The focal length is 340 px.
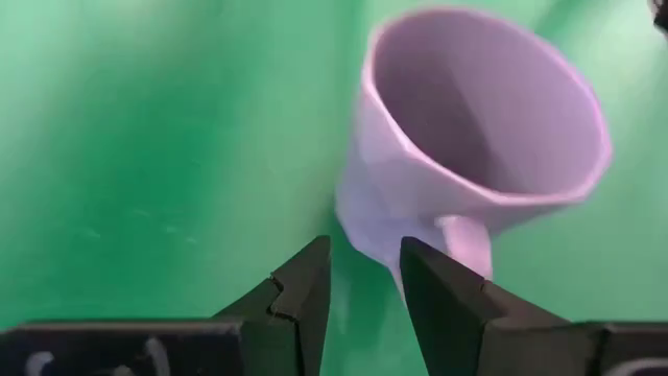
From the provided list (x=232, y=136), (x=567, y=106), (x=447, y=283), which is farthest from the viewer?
(x=232, y=136)

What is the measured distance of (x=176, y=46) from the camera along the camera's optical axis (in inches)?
9.55

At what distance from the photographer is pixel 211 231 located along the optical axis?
0.185 m

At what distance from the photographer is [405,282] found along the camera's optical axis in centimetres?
9.9

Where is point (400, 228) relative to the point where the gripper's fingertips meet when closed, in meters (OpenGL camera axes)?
(0.014, 0.005, -0.017)

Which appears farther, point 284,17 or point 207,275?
point 284,17

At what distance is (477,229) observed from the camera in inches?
4.21

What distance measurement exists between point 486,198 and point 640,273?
0.223 m

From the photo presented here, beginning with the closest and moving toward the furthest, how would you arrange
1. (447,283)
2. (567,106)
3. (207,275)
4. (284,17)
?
(447,283) < (567,106) < (207,275) < (284,17)

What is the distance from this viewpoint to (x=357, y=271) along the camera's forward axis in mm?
190

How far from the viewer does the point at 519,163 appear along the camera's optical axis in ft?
0.498

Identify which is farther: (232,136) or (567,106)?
(232,136)

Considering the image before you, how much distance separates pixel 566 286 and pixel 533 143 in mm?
125

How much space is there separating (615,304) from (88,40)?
39.3cm

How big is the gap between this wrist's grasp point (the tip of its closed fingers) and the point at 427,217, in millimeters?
23

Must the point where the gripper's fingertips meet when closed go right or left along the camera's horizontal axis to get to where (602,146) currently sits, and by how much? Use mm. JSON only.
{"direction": "right", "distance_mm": 80}

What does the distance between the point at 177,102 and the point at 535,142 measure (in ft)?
0.681

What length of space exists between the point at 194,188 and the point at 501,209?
16.2cm

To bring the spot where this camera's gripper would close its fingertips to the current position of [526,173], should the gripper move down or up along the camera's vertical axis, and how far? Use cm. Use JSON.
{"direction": "up", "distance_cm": 2.7}

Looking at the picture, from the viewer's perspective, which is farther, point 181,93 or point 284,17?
point 284,17

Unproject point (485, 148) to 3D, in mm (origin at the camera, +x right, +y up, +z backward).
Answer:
(74, 21, -167)

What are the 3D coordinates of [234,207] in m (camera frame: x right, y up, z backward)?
(-0.059, -0.009, -0.194)

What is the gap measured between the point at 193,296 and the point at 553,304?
0.210 meters

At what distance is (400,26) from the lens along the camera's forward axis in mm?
128

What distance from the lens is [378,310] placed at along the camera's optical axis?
0.183m

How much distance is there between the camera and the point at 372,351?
0.568ft

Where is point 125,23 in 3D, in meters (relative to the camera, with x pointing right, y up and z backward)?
(-0.152, 0.121, -0.241)
